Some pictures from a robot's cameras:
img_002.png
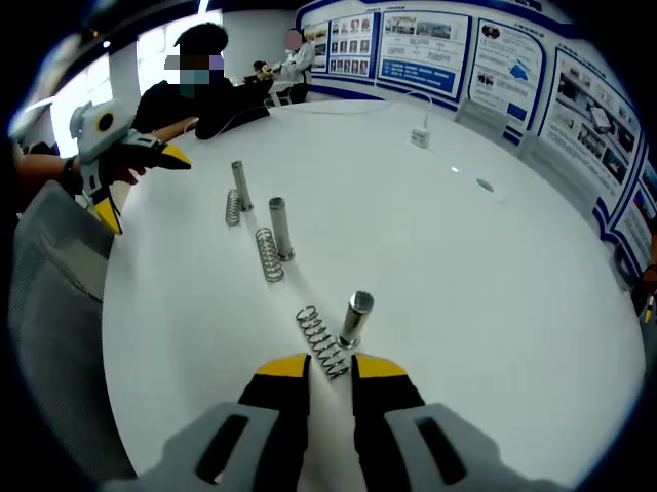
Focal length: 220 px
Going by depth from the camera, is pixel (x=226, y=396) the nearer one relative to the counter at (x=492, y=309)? Yes
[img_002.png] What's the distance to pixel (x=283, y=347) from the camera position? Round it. 14cm
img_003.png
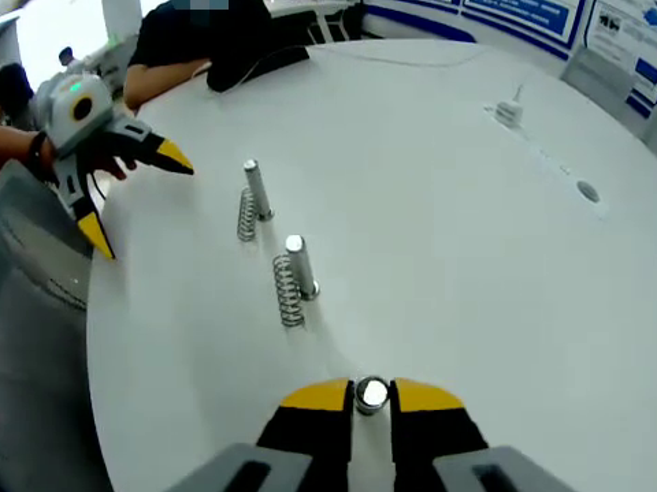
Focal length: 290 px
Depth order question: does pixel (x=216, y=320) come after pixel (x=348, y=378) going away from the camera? Yes
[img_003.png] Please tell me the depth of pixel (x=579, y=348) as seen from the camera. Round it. 15cm
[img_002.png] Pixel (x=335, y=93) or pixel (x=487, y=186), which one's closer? Pixel (x=487, y=186)
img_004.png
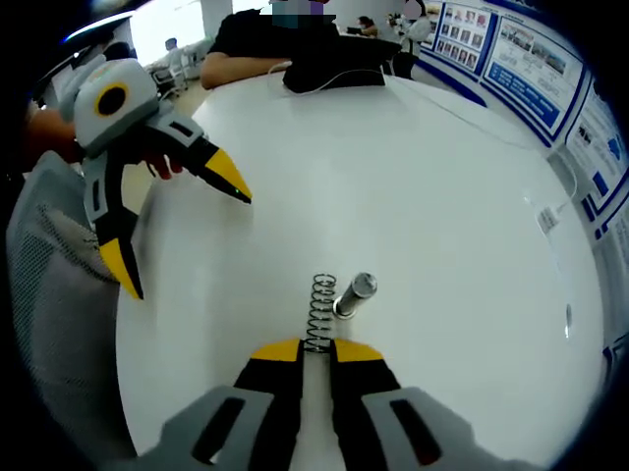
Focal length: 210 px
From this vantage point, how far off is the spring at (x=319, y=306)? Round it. 14cm
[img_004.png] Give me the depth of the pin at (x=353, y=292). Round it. 9cm
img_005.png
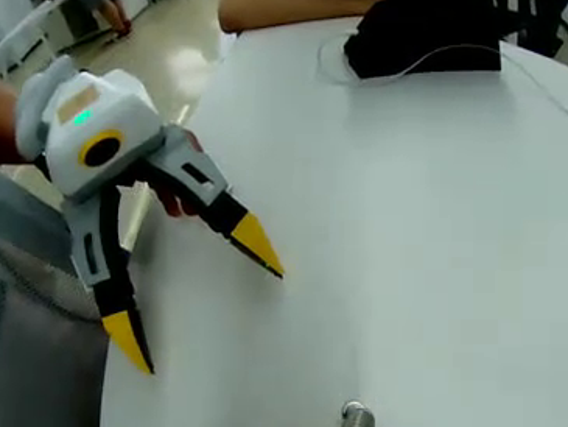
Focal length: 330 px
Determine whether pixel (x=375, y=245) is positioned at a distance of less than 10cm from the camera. No
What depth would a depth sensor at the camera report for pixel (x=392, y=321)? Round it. 22cm
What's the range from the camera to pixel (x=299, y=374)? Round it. 21cm
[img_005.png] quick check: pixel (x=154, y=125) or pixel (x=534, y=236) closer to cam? Pixel (x=154, y=125)
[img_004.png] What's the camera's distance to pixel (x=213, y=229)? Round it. 16cm
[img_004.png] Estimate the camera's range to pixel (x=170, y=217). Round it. 17cm
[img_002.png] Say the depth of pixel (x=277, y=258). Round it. 18cm
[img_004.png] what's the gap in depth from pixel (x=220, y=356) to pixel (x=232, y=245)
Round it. 4cm
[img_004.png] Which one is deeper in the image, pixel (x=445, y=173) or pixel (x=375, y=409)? Pixel (x=445, y=173)
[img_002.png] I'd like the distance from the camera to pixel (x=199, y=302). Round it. 15cm
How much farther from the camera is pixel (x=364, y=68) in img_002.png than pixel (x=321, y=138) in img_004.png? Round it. 178cm
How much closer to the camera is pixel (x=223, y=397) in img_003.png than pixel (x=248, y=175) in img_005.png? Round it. 15cm
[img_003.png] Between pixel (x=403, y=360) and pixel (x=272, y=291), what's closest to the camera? Pixel (x=403, y=360)
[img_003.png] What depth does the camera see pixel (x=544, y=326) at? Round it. 17cm
